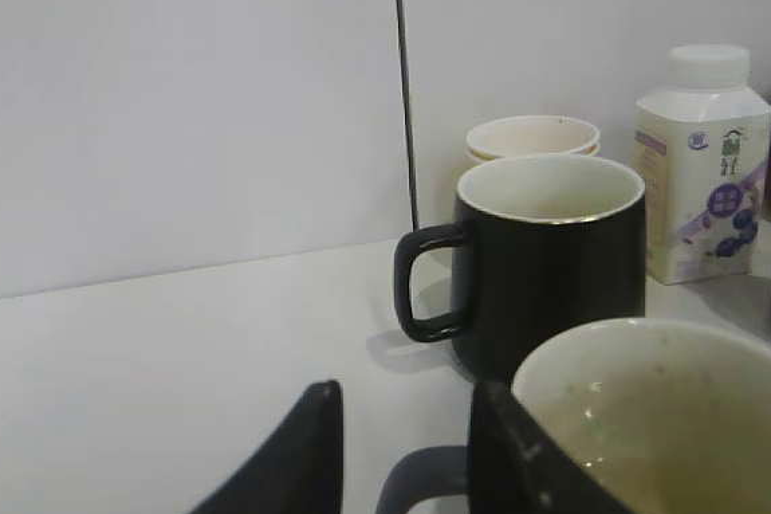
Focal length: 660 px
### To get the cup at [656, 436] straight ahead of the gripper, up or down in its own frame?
The gripper should go down.

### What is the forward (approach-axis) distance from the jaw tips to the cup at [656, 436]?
2.7 inches or so.

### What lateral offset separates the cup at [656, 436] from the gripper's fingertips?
Roughly 3.1 inches to the right.

